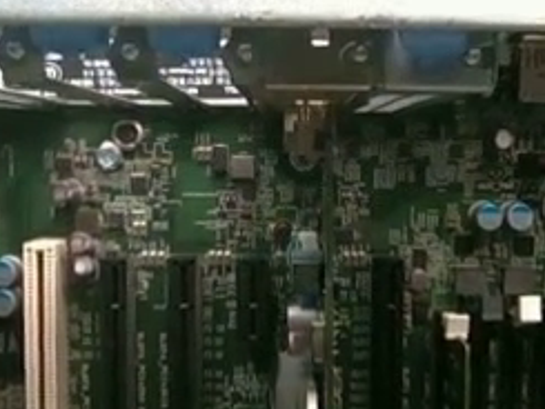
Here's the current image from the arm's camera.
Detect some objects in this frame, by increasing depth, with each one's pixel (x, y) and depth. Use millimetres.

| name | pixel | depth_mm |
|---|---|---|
| blue capacitor | [519, 216] | 263 |
| blue capacitor | [488, 216] | 263 |

